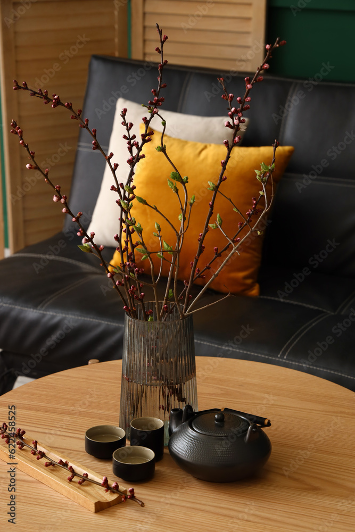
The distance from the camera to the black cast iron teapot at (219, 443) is 4.9 feet.
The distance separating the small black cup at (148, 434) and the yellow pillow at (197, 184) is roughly 3.3 feet.
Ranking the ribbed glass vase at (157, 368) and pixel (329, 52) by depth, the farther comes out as pixel (329, 52).
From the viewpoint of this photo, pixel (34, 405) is 5.7 feet away.
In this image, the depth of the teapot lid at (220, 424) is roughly 4.9 feet.
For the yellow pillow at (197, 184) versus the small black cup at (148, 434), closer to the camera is the small black cup.
